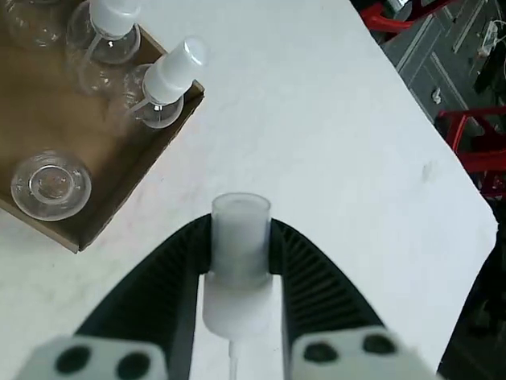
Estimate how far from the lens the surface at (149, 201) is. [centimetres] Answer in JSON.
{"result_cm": 32.9}

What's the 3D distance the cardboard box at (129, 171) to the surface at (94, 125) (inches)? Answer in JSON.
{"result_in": 1.8}

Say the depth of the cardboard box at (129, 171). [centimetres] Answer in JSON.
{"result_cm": 31.8}

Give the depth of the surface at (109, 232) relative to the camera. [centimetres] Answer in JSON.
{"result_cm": 31.3}

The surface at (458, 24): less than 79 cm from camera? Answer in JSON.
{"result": false}

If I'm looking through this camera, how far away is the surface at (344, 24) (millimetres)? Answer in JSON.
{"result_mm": 442}

